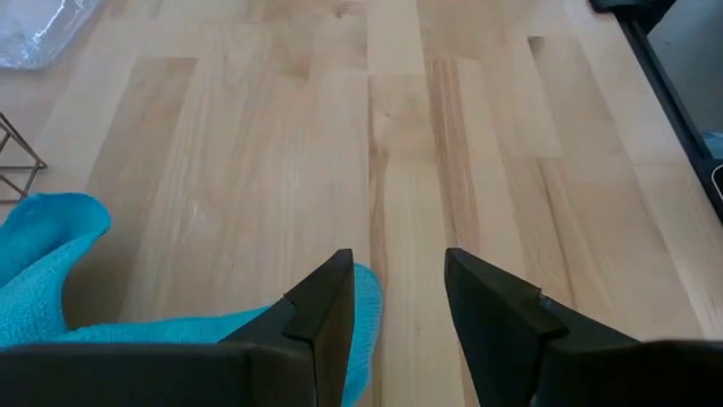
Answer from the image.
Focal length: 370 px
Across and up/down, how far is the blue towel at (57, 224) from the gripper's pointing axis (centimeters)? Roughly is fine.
left by 18 centimeters and down by 2 centimeters

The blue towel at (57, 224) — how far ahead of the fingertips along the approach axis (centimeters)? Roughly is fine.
9 centimeters

